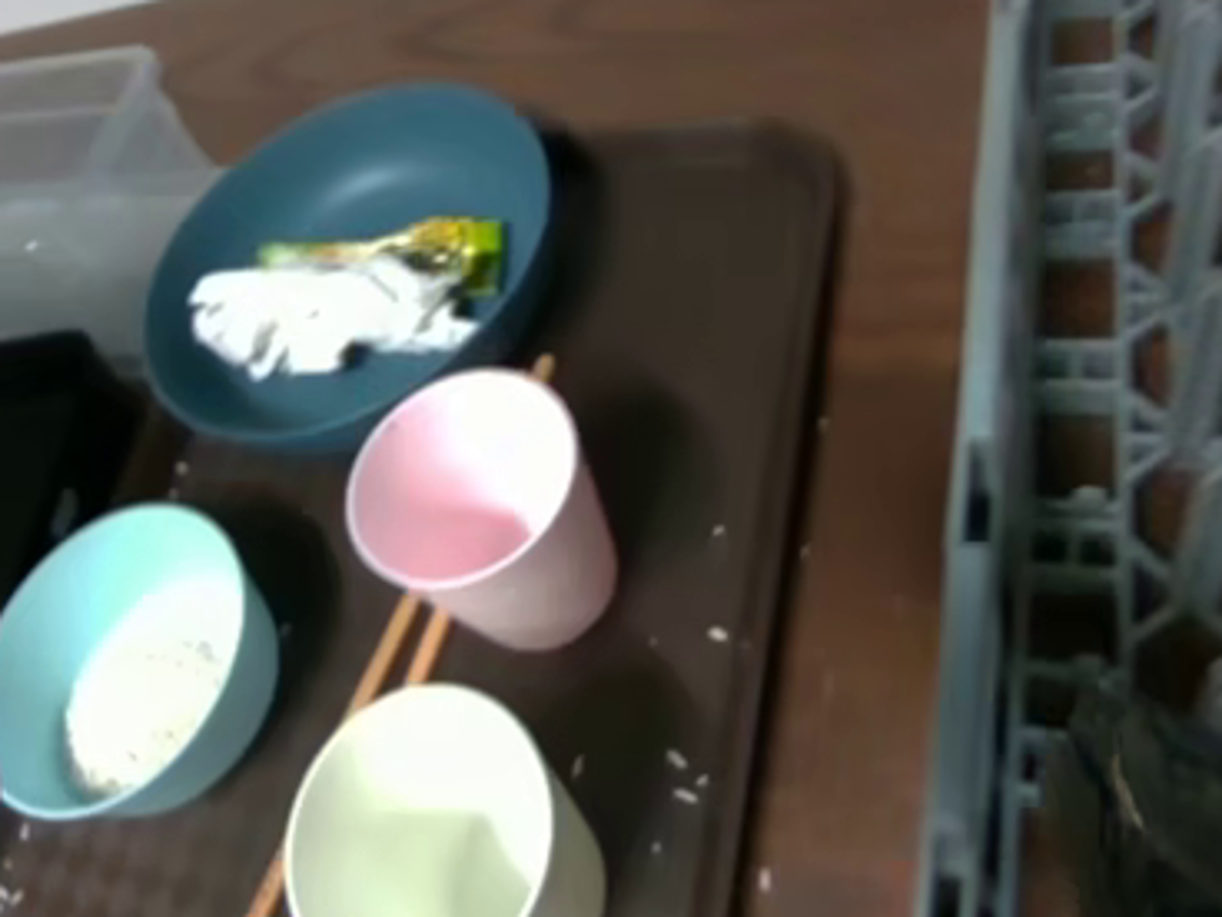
Would the camera flash's light be weaker by the time it reached the white cup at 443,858 than at the white tissue?
=> No
In a left-right mirrored copy of this photo, which side shows the white tissue, left or right?
=> Right
Would the part of the light-blue bowl at 151,549 survive a crop that discards the left half of the image?
=> No
If the camera's view of one object were obstructed by the other after lining them up, which would be getting obstructed, the white cup or the white tissue?
=> The white tissue
Which of the white tissue or the white cup leaves more empty space between itself and the bottom of the image?
=> The white tissue
